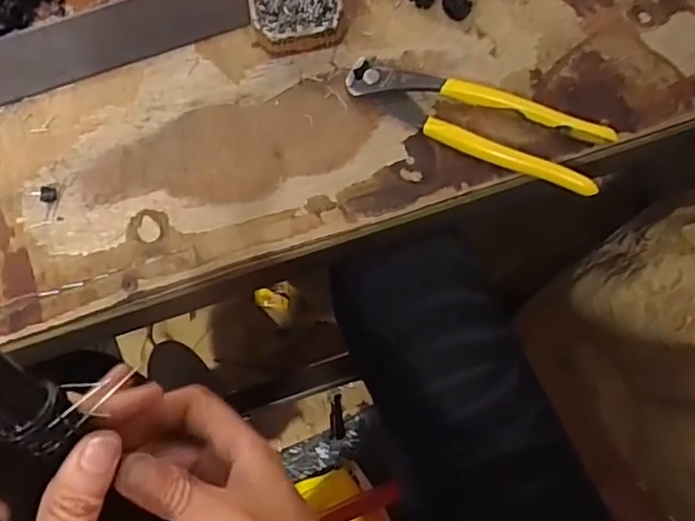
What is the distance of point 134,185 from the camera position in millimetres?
383

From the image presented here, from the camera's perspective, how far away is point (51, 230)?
0.375m

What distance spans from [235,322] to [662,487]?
29.14 inches

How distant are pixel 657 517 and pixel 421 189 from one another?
403 millimetres

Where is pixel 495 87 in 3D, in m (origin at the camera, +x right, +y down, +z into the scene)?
(0.096, -0.112, 0.390)

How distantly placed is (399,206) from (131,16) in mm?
224

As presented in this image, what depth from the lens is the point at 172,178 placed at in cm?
38.3

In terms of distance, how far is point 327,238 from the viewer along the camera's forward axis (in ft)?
1.200

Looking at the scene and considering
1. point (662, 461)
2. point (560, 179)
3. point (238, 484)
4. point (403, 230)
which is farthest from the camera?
point (662, 461)

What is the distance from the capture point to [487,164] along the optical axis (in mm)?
369

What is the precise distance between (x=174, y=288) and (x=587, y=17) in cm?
32.1

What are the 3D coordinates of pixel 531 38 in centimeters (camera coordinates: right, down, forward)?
(12.2, -14.7, 39.8)

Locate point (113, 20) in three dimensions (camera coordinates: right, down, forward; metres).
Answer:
(-0.157, -0.161, 0.404)

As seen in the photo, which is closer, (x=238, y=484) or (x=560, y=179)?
(x=238, y=484)

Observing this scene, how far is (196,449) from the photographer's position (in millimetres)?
301

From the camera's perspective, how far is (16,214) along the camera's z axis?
37.9 centimetres

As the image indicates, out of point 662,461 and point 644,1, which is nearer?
point 644,1

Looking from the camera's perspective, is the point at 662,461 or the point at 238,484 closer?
the point at 238,484

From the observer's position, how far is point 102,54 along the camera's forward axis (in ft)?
1.330

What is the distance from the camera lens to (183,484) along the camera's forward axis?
10.05 inches

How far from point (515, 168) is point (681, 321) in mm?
195

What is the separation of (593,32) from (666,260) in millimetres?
177

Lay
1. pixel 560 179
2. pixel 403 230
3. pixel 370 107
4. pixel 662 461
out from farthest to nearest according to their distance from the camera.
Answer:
pixel 662 461 → pixel 403 230 → pixel 370 107 → pixel 560 179
